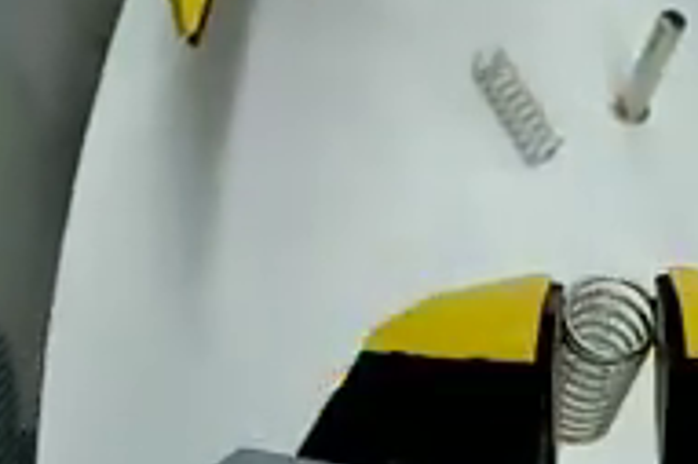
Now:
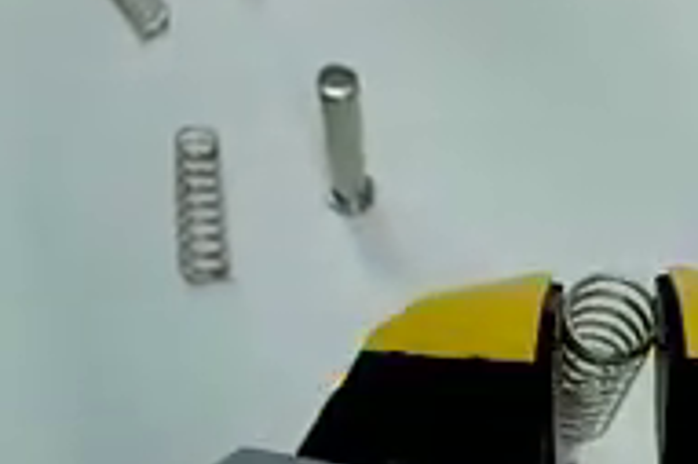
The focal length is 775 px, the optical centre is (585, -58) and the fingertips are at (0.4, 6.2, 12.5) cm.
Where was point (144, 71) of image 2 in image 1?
[520, 196]
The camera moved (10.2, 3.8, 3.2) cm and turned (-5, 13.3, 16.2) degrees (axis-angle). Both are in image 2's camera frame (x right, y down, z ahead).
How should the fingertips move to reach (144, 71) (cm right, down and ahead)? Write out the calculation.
Same point in image 1: (520, 196)
Lens distortion: too large to triangulate
Estimated depth ≈ 25.4 cm
Right of the camera ≈ -16.5 cm
Down from the camera ≈ 4.8 cm
From the fingertips = (right, down, depth) − fingertips = (-16.5, 4.8, 25.4) − (0.4, 6.2, 12.5) = (-16.9, -1.4, 12.9) cm
Between the fingers? no
